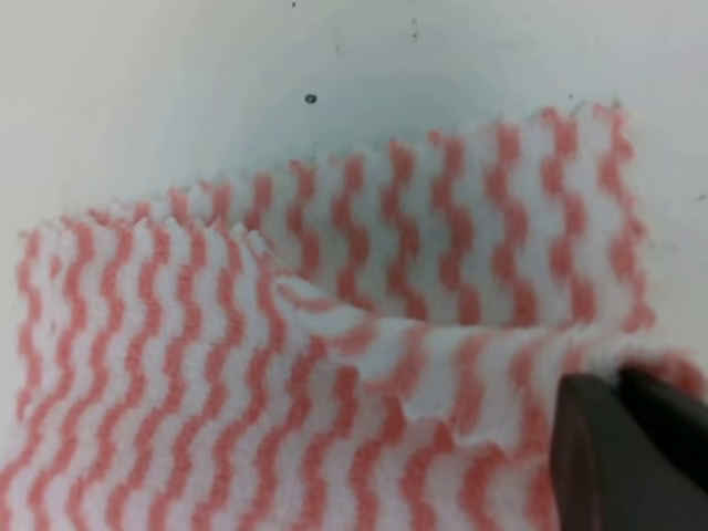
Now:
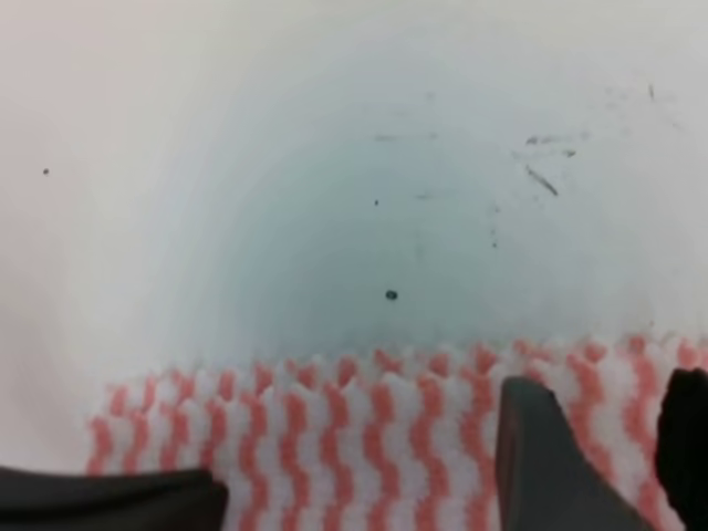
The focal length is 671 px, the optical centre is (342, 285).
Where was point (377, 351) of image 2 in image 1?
[293, 161]
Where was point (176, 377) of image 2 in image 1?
[92, 212]
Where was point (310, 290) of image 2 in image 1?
[222, 110]
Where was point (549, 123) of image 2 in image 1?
out of view
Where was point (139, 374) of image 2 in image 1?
[54, 215]
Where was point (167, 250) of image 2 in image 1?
[74, 87]
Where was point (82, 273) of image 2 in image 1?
out of view
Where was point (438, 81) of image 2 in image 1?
out of view
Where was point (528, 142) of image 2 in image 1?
out of view
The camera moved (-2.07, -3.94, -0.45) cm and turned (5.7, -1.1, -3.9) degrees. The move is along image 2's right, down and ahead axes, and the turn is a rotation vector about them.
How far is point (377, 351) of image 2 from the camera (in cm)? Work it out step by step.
Same point in image 1: (293, 161)
Lens distortion: small
With the camera's turn undone = (293, 161) rotated by (-5.7, 1.1, 3.9) degrees = (313, 227)
Parallax in y = 227 − 351 = -124 px
Pixels from centre = 227 − 285 = -58 px
Depth = (focal length × move down − pixels from centre × move ahead) / parallax = (671 × (-3.94) − (-58) × (-0.45)) / (-124) = (-2643.74 − 26.1) / (-124) = -2669.84 / (-124) = 21.5 cm
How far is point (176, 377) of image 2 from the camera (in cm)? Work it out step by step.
Same point in image 1: (92, 212)
Lens distortion: small
With the camera's turn undone = (92, 212) rotated by (-5.7, 1.1, 3.9) degrees = (111, 263)
Parallax in y = 263 − 377 = -114 px
Pixels from centre = 263 − 285 = -22 px
Depth = (focal length × move down − pixels from centre × move ahead) / parallax = (671 × (-3.94) − (-22) × (-0.45)) / (-114) = (-2643.74 − 9.9) / (-114) = -2653.64 / (-114) = 23.3 cm
